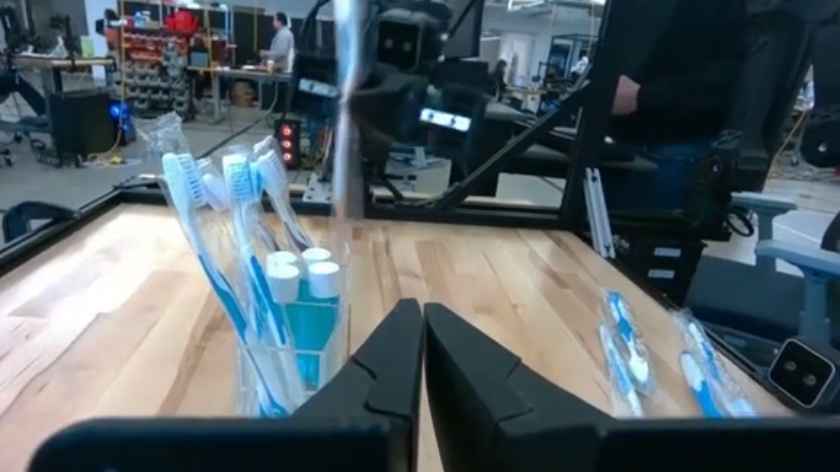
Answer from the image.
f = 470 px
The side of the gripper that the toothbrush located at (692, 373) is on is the right.
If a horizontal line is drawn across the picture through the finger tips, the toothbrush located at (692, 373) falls below it.
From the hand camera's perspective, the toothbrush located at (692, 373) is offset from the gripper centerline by 19.1 cm down.
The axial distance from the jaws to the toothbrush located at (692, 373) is 24.3 cm.
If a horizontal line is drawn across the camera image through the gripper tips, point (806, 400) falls below it.
